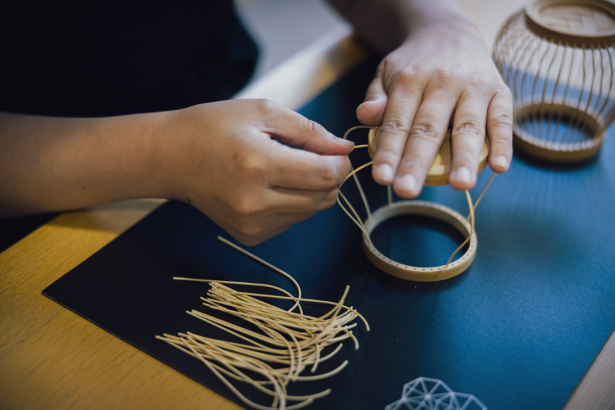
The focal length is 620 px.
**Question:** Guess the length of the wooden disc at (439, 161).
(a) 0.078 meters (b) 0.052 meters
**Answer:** a

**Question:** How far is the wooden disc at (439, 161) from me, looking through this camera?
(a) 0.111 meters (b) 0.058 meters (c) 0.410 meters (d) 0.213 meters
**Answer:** c

